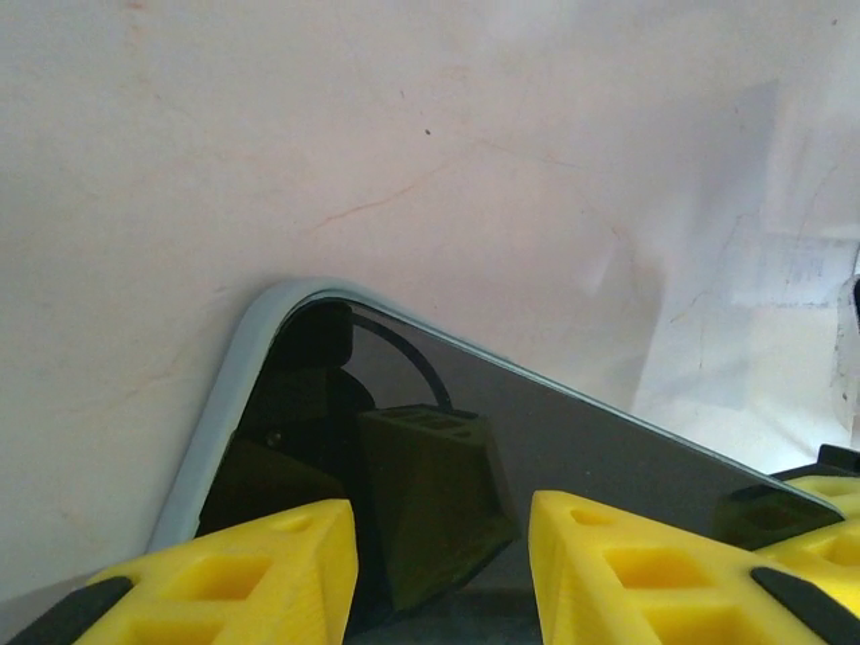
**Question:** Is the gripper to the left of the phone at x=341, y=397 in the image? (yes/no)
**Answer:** no

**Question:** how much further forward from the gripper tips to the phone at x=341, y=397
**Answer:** roughly 14 millimeters

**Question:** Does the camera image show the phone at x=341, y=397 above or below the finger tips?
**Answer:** above

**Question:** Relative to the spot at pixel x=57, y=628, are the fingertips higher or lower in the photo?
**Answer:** higher

